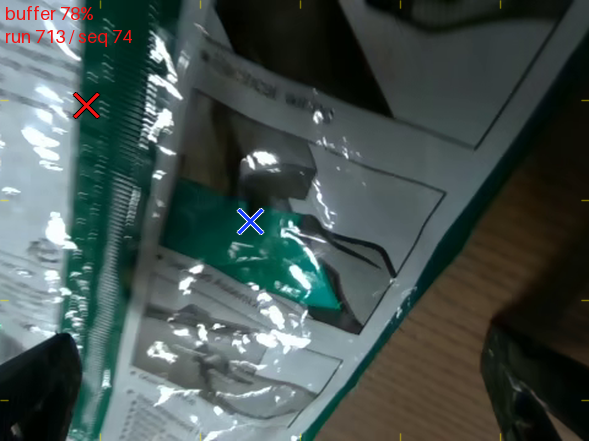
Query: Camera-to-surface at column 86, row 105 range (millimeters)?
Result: Looks like 84 millimetres.
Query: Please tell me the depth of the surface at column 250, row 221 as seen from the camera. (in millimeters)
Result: The depth is 89 millimetres.
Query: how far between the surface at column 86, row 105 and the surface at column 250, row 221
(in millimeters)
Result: My estimate is 44 millimetres.
